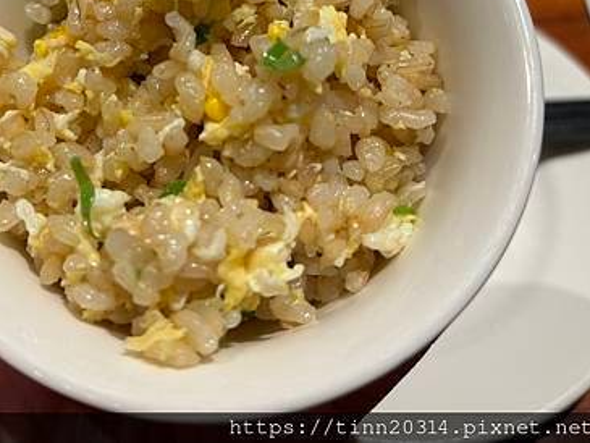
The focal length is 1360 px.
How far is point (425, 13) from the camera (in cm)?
25.2
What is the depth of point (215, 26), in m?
0.240
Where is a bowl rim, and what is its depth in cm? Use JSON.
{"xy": [330, 379], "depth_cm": 20.9}
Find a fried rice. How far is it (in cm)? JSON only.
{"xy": [204, 107], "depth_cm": 22.8}
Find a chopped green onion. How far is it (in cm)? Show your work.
Pixel: (83, 189)
Edge pixels: (76, 156), (92, 235)
Apparent span = √((92 - 76)² + (235 - 156)²) = 81 px
Real span ≈ 1.4 cm
Distance from the camera = focal length · real span / apparent span = 1360 · 1.4 / 81 = 23.5 cm
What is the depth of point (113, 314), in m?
0.230
